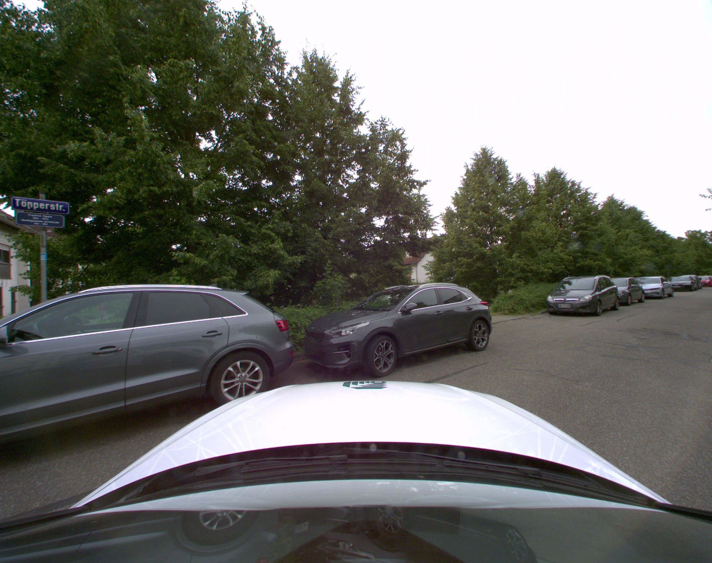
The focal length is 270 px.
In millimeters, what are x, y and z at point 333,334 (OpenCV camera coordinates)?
(-449, 882, 4331)

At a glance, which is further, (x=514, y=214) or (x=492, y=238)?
(x=514, y=214)

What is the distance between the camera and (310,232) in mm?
8782

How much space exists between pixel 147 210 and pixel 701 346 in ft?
40.2

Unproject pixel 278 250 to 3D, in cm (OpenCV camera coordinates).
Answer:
(-216, -76, 696)

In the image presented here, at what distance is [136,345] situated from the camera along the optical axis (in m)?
2.78

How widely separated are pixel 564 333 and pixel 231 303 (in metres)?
8.16

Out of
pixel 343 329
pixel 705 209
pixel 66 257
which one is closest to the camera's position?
pixel 343 329

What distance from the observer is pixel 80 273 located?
907 centimetres

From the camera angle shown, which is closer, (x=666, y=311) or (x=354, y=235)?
(x=354, y=235)

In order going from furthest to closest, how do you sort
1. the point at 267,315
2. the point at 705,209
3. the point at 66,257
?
the point at 705,209
the point at 66,257
the point at 267,315

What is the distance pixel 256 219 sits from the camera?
336 inches

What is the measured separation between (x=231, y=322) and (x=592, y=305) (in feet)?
41.5

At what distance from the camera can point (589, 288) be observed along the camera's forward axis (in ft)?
36.5

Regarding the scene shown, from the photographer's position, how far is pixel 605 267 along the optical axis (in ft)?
65.6

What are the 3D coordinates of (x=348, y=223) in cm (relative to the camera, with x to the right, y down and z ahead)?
(-45, -201, 964)

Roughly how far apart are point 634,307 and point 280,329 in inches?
654

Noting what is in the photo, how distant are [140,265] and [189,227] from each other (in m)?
2.92

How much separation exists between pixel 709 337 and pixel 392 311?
27.6 feet

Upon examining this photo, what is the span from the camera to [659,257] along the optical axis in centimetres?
3622

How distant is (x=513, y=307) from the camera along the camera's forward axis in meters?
12.3

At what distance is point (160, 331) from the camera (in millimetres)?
2926

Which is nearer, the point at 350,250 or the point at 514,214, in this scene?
the point at 350,250
